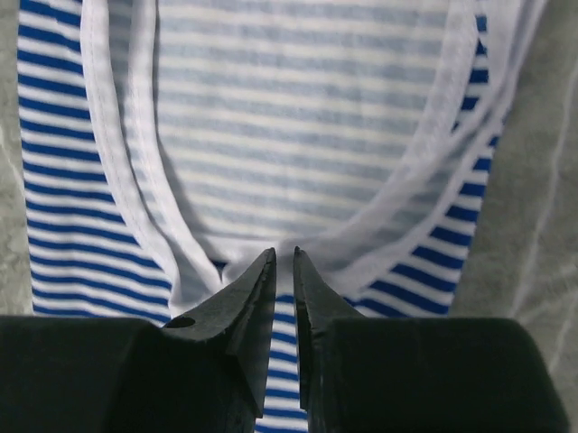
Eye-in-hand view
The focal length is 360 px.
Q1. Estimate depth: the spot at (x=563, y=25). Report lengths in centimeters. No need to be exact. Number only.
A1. 12

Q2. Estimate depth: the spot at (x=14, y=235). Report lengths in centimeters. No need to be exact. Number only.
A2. 19

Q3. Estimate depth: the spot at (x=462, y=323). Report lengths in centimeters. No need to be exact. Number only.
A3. 3

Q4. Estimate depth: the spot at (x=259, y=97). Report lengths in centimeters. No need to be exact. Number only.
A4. 14

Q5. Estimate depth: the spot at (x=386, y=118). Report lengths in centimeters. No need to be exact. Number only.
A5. 14

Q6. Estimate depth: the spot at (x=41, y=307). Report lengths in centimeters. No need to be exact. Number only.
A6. 19

